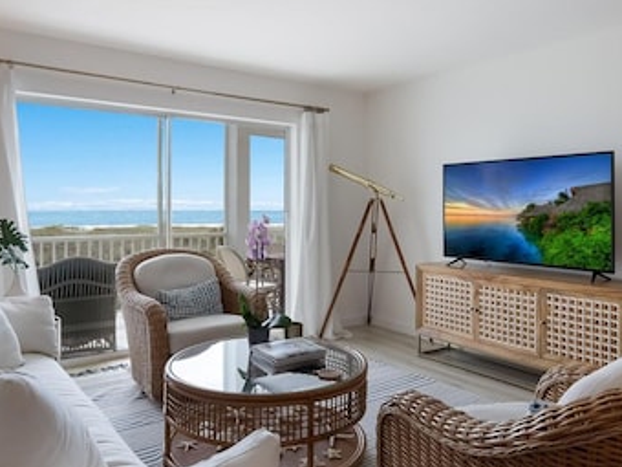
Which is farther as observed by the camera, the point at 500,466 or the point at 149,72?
the point at 149,72

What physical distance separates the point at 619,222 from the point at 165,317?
9.53 feet

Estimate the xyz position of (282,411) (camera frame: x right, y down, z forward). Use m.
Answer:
(-0.12, 0.71, 2.11)

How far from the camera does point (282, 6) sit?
3.02 m

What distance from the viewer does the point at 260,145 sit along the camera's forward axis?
4863 mm

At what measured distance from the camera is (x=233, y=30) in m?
3.40

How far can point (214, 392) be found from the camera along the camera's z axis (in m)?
2.02

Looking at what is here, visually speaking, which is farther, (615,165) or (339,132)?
(339,132)

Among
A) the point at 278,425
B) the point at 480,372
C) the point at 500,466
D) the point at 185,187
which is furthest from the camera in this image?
the point at 185,187

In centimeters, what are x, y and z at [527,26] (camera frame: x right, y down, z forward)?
(140, -134, 338)

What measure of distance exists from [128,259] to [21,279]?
66 centimetres

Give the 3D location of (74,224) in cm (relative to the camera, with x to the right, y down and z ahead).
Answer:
(-191, -8, 417)

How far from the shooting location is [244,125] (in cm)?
470

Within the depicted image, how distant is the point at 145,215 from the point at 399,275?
239cm

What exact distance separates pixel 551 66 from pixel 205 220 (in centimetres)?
299

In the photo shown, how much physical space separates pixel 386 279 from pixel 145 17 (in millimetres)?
3177

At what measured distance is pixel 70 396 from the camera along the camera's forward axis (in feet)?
6.66

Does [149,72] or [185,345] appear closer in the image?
[185,345]

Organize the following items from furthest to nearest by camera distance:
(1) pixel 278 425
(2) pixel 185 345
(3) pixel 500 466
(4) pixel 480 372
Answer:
(4) pixel 480 372 → (2) pixel 185 345 → (1) pixel 278 425 → (3) pixel 500 466

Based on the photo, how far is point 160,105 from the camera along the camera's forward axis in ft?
13.2

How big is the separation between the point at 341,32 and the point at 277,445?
2.97m

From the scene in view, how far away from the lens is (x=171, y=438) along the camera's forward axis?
2293 mm

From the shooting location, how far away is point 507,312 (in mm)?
3532
